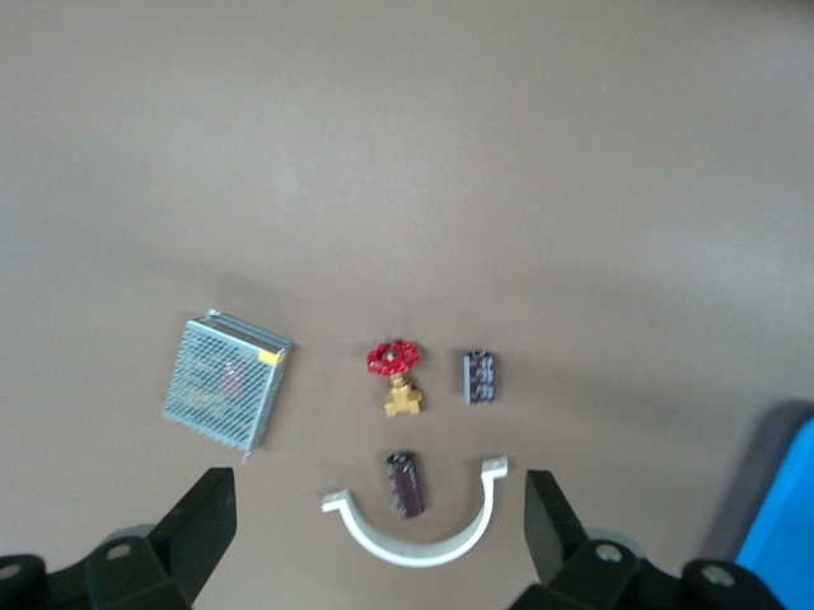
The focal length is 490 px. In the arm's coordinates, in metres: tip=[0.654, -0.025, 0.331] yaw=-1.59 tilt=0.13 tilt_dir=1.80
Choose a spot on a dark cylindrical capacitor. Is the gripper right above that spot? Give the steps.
Dark cylindrical capacitor: at (405, 488)
Going straight down, the gripper lands at: (442, 332)
Gap right in the image ~ -0.039 m
Gap up in the image ~ -0.161 m
Image right, in the arm's axes = (cos(yaw), sin(yaw)) = (cos(-1.59), sin(-1.59)) = (-0.019, -1.000)
Image up, in the arm's axes = (-sin(yaw), cos(yaw)) = (1.000, -0.019)
Move = gap right * image right + gap up * image up = -0.039 * (-0.019, -1.000) + (-0.161) * (1.000, -0.019) = (-0.160, 0.042) m
New position = tip + move = (0.654, -0.025) + (-0.160, 0.042) = (0.494, 0.017) m
Distance to move = sqrt((-0.160)**2 + 0.042**2) = 0.165 m
Lined up (within 0.02 m)? 0.165 >= 0.02, so no
